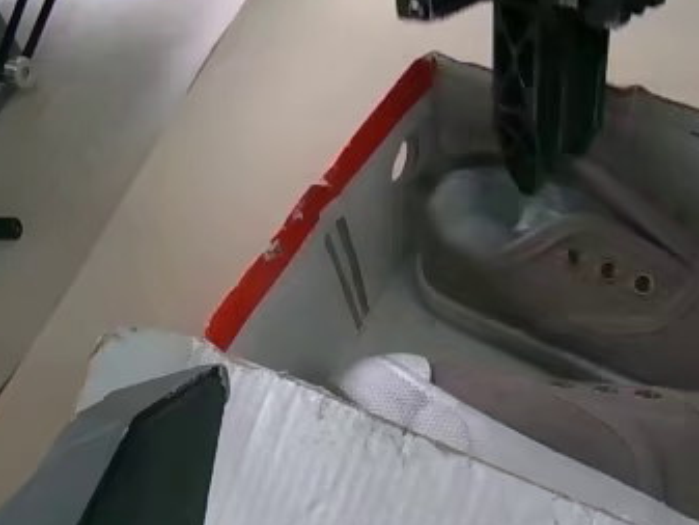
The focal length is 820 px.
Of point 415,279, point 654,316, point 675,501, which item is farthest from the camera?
point 415,279

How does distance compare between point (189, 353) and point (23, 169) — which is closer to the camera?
point (189, 353)

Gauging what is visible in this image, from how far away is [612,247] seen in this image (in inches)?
11.28

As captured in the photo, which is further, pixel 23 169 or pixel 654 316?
pixel 23 169

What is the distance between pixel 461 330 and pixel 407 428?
10.5 cm

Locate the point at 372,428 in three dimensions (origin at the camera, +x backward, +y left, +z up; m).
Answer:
(-0.215, -0.006, -0.044)

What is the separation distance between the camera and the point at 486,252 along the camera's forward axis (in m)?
0.307

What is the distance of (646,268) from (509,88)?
0.259 ft

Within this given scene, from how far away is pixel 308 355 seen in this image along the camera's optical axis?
0.973 feet

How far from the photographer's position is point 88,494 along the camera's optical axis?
2.77 inches

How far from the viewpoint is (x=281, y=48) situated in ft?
1.501

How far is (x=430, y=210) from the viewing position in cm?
32.6

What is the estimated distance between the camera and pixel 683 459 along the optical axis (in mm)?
216

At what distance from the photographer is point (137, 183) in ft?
1.337

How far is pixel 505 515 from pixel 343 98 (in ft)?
0.903

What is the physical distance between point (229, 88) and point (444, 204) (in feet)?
0.559

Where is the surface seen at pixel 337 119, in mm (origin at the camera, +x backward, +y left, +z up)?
(-418, 5, 70)

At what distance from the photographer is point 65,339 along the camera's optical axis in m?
0.355

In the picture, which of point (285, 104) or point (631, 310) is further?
point (285, 104)

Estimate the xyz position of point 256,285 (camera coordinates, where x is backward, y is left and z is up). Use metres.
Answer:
(-0.258, 0.028, -0.008)

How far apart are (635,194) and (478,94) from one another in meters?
0.068

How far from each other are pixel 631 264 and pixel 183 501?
230 mm

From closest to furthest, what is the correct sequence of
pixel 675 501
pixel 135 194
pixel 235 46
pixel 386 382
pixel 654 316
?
1. pixel 675 501
2. pixel 386 382
3. pixel 654 316
4. pixel 135 194
5. pixel 235 46
